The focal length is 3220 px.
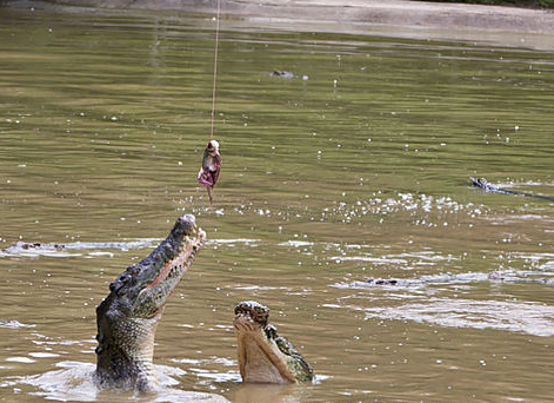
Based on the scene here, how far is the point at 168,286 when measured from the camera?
13.1m

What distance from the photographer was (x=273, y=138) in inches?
1074

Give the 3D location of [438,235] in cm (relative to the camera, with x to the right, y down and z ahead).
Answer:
(100, 21, 1989)

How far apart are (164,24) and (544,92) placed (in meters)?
14.8

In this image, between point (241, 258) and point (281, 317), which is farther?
point (241, 258)

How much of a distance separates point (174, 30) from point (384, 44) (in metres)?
3.53

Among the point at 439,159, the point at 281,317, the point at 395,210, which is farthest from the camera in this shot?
the point at 439,159

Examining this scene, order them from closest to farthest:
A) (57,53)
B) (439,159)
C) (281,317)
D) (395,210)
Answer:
(281,317)
(395,210)
(439,159)
(57,53)

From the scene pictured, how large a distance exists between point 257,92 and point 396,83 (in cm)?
328

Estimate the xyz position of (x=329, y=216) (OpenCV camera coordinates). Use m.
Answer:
(0.34, 0.09, 20.74)

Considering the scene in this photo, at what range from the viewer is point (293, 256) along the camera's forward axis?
18218mm

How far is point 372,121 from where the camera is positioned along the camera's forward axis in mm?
29978

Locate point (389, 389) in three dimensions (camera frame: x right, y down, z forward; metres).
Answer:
(0.46, 0.76, 13.00)

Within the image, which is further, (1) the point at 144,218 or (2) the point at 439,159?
(2) the point at 439,159

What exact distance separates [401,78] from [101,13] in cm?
1660

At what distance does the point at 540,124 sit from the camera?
3081 centimetres

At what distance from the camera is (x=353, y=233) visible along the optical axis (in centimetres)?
1969

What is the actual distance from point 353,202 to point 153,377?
9039 mm

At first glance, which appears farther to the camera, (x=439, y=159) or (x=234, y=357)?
(x=439, y=159)

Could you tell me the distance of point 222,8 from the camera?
53018 millimetres

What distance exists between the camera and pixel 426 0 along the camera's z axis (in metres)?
56.5

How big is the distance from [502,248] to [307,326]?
4406 millimetres

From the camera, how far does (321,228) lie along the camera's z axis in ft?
65.5
